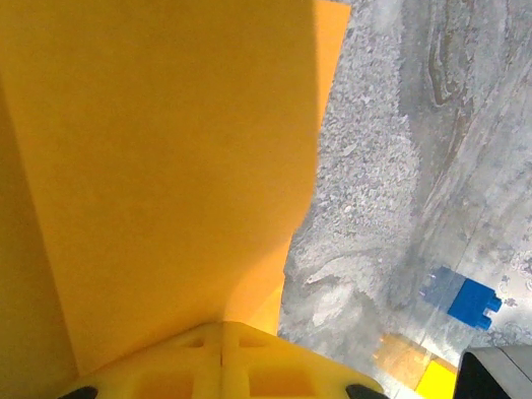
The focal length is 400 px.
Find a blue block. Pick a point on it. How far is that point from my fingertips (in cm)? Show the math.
Where the fingertips would meet: pixel (217, 344), depth ≈ 9.3 cm
Blue block: pixel (476, 297), depth ≈ 29.2 cm
Ahead = object depth - fingertip depth = 29.2 - 9.3 = 19.9 cm
Right of the fingertips ≈ 19.5 cm
Down from the fingertips ≈ 4.2 cm
Straight-line distance = √(ahead² + right² + down²) = √(19.9² + 19.5² + 4.2²) = 28.2 cm
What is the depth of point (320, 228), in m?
0.109
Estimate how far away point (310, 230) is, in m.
0.106
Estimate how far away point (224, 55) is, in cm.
6.3
